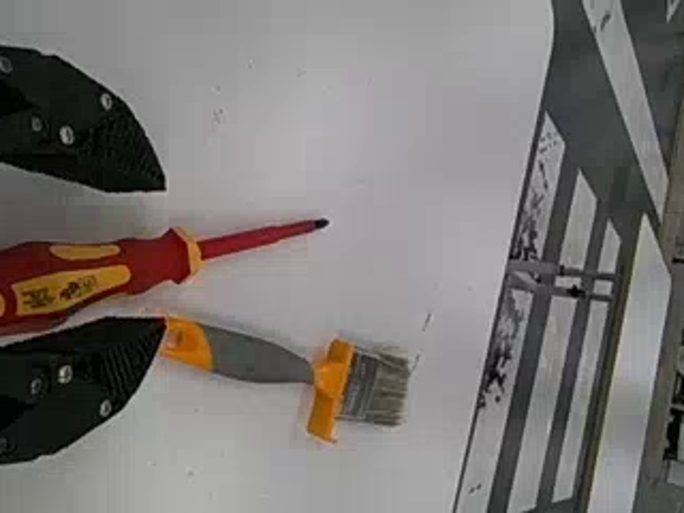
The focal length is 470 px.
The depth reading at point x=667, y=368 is 19.7 feet.
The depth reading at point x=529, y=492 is 10.0 feet.
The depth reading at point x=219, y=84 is 0.8 feet.
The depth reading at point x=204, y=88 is 0.7 feet.
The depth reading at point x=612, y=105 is 11.7 feet.
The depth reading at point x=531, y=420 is 9.7 feet.
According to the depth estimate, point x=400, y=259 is 1.2 feet from the camera.
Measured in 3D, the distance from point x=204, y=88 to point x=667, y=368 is 23.9 feet.
